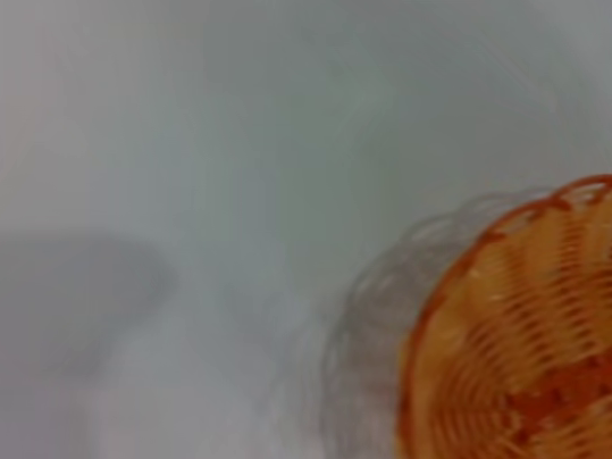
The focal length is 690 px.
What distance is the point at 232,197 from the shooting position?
26.1cm

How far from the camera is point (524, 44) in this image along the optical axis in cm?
32.3

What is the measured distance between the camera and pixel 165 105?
26.4 cm

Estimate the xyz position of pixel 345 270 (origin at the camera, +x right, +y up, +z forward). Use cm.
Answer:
(1.5, -1.6, 26.5)

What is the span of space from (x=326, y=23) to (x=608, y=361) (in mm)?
177

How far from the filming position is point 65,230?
24.2 centimetres

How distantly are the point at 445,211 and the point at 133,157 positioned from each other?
4.95 inches

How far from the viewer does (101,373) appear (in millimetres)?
232

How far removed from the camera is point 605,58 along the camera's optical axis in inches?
13.17

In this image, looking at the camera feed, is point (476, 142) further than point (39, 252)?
Yes

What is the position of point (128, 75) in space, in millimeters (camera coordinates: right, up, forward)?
(-67, 58, 264)

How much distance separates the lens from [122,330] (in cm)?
23.7

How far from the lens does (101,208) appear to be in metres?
0.247

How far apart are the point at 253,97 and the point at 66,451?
14.5 cm

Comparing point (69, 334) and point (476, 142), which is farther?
point (476, 142)

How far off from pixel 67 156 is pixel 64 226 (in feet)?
0.086

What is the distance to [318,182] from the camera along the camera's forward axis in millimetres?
273

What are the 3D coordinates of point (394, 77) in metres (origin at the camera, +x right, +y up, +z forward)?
(0.038, 0.066, 0.299)

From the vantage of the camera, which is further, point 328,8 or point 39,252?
point 328,8

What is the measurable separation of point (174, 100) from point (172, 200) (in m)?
0.040

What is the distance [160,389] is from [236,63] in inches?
5.13
